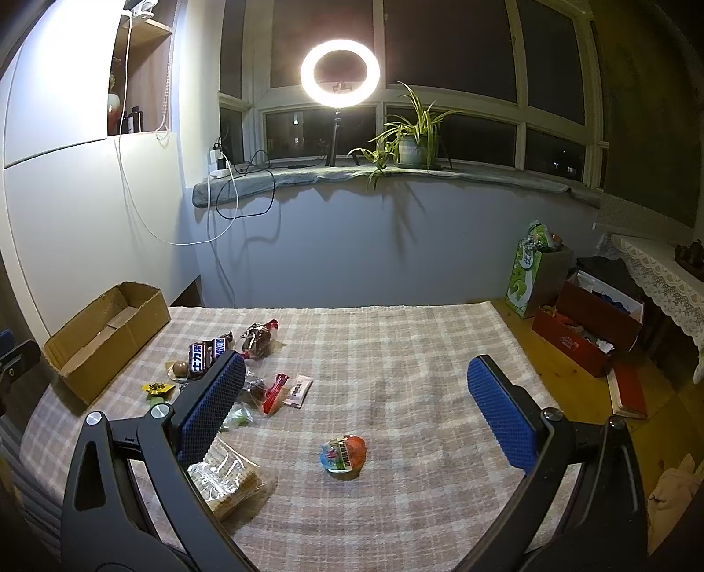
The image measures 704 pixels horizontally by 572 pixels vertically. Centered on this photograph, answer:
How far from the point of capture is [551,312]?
26.66 inches

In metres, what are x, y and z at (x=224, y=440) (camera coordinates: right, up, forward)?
(-0.139, -0.176, 0.230)

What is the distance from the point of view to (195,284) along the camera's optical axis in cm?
87.4

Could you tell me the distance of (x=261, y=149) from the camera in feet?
4.461

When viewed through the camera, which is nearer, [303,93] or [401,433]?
[401,433]

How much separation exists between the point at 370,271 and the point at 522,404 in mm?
799

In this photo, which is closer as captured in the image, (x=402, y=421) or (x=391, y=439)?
(x=391, y=439)

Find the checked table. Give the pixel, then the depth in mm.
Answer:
[396, 352], 364 mm

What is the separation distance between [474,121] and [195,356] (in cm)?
170.7

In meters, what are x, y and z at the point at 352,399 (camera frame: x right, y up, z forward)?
(-0.001, -0.142, 0.295)

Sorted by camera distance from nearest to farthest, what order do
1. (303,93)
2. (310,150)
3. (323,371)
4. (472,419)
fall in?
(472,419), (323,371), (303,93), (310,150)

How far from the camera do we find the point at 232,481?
0.165 m

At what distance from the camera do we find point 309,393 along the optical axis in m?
0.303

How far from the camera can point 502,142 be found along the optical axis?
1337 mm

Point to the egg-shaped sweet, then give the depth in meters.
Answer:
[346,453], 0.214 meters

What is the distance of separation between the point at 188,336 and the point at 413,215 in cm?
66.7

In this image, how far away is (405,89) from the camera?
3.977 ft

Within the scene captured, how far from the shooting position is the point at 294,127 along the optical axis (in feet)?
4.440

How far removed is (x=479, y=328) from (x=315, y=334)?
0.259 m
